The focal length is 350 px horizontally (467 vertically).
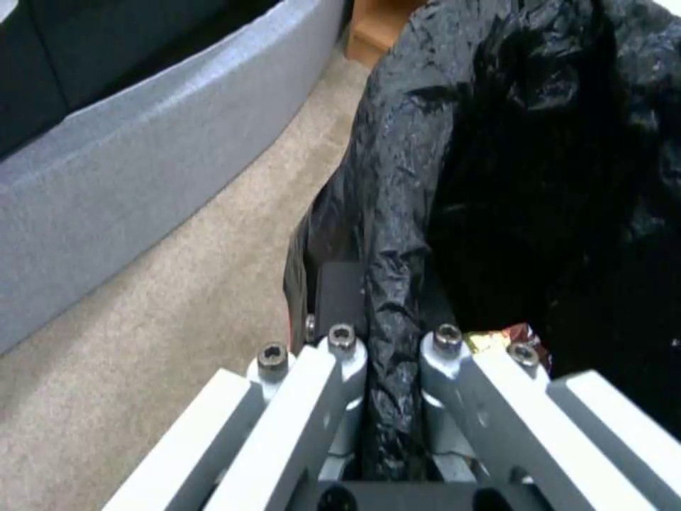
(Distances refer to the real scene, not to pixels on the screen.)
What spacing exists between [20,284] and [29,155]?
0.123 m

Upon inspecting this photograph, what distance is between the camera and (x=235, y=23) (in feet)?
1.806

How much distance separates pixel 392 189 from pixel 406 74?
0.125 feet

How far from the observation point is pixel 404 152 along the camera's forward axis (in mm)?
117

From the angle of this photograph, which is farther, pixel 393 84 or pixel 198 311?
pixel 198 311

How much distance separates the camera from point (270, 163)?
69.6 cm

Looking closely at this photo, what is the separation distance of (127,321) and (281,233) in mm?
258

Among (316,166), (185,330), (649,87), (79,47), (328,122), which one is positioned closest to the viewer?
(649,87)

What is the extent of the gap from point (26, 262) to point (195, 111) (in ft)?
0.813

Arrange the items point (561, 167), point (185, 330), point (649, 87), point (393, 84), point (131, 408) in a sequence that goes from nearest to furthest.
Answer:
point (393, 84), point (649, 87), point (561, 167), point (131, 408), point (185, 330)

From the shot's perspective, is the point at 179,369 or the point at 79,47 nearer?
the point at 79,47

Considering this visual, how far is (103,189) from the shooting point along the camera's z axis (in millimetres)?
437

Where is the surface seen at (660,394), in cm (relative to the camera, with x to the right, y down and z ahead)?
(17.6, 5.8, 18.7)

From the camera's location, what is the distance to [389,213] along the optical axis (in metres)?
0.109

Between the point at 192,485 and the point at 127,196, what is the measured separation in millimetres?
490

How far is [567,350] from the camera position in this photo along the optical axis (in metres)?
0.224

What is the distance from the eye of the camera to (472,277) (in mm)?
226

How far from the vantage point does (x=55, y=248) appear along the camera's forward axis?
1.377 feet

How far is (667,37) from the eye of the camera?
0.461 feet

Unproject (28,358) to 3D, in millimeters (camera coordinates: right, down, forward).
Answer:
(-398, 99, 438)

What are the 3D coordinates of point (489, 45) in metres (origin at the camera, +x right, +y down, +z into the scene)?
(0.061, -0.064, 0.138)

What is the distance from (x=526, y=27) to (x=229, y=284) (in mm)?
491

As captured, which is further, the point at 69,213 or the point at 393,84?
the point at 69,213
